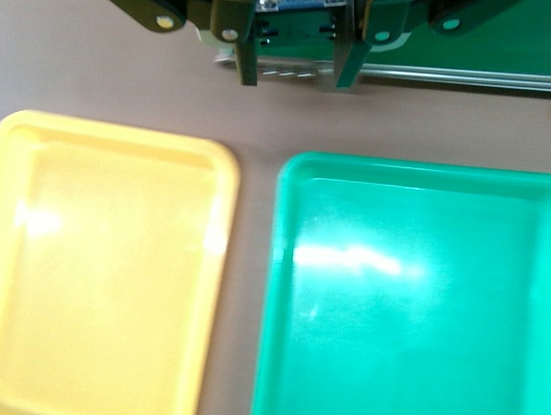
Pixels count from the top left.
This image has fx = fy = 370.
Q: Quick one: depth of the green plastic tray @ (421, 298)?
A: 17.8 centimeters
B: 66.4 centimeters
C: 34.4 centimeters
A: C
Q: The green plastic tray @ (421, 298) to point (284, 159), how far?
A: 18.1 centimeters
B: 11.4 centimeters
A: A
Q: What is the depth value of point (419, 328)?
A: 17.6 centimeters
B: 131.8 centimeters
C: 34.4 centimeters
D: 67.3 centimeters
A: C
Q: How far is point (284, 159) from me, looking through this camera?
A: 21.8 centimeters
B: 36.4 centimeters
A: B
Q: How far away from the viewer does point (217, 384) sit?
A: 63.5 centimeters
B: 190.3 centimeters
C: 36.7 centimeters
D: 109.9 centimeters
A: C
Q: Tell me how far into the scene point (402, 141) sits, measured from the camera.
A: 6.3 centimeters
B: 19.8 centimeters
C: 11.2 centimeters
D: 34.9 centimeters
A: D
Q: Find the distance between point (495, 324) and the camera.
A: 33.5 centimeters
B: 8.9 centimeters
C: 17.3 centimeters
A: A
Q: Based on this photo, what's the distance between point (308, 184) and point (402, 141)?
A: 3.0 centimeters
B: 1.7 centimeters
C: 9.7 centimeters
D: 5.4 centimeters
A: C
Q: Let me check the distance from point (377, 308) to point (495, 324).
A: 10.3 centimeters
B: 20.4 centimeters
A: A
